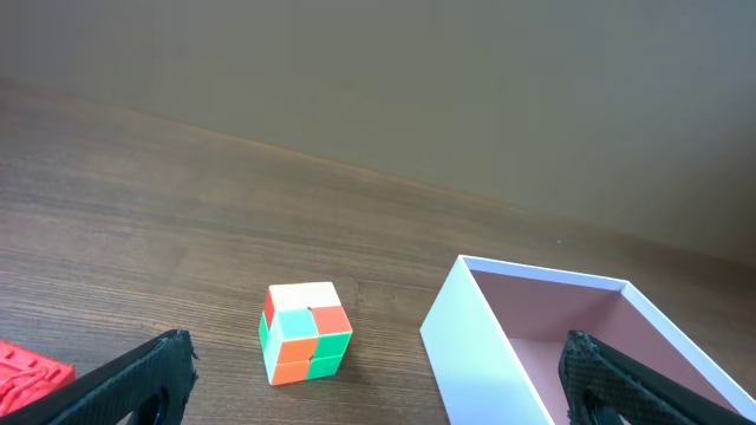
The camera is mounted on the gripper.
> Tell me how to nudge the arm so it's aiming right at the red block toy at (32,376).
left: 5.8 inches / down: 2.4 inches
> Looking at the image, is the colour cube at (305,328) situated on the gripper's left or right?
left
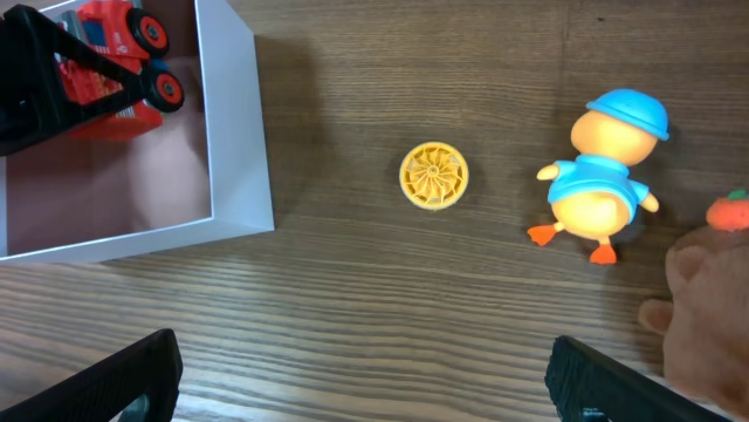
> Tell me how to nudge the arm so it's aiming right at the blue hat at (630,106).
right: 6.6 inches / up: 1.2 inches
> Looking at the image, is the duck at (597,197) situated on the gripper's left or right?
right
